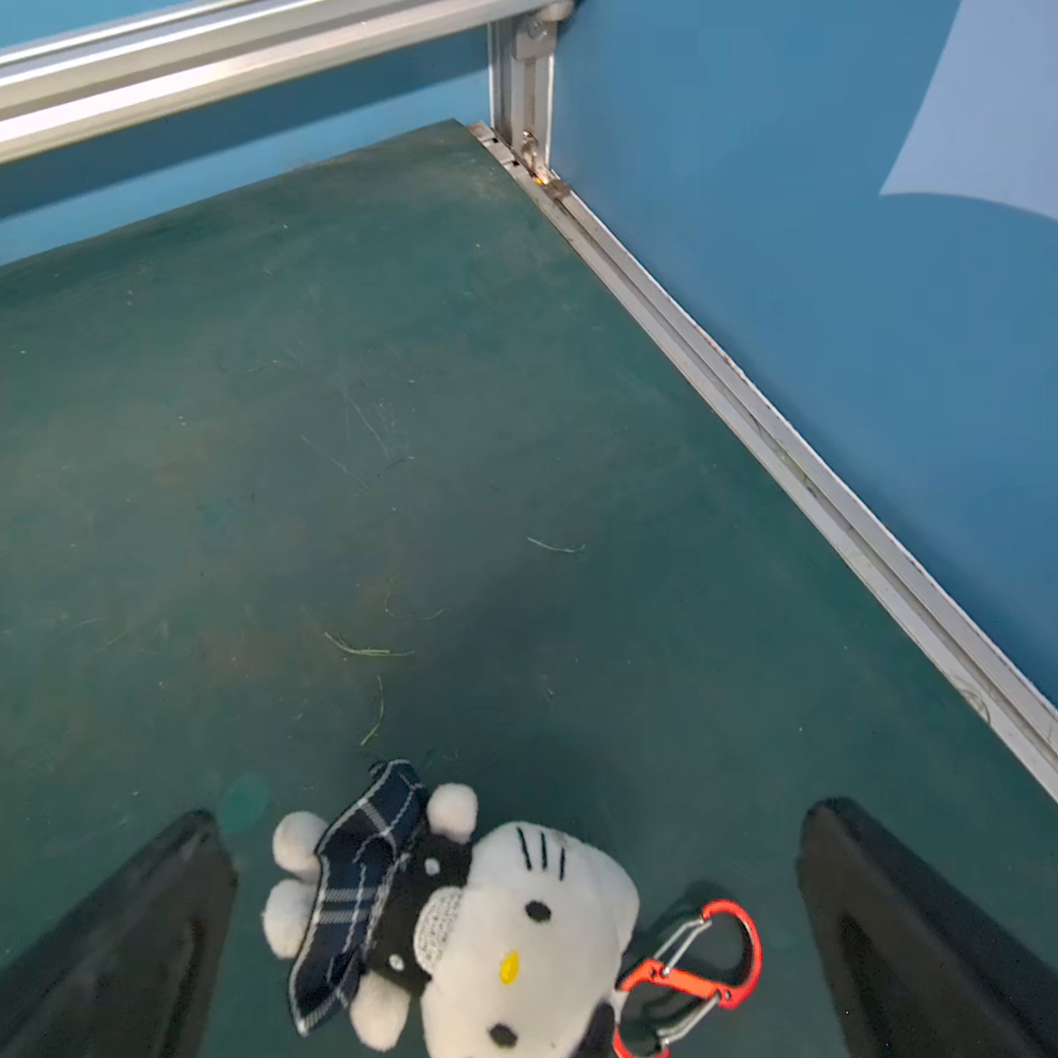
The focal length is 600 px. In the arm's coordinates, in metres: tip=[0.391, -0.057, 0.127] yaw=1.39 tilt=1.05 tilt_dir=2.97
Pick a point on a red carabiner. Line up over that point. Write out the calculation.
Red carabiner: pixel (656, 971)
Spot straight below the gripper: (523, 885)
Error right in the image ~ 0.040 m
Error up in the image ~ -0.019 m
Image right, in the arm's axes = (cos(yaw), sin(yaw)) = (cos(1.39), sin(1.39)) = (0.180, 0.984)
Image up, in the arm's axes = (-sin(yaw), cos(yaw)) = (-0.984, 0.180)
Move = error right * image right + error up * image up = 0.040 * (0.180, 0.984) + (-0.019) * (-0.984, 0.180) = (0.026, 0.036) m
New position = tip + move = (0.391, -0.057) + (0.026, 0.036) = (0.417, -0.021) m
Length of the move = sqrt(0.026**2 + 0.036**2) = 0.044 m
Lined up before moving (within 0.02 m)? 0.044 >= 0.02, so no
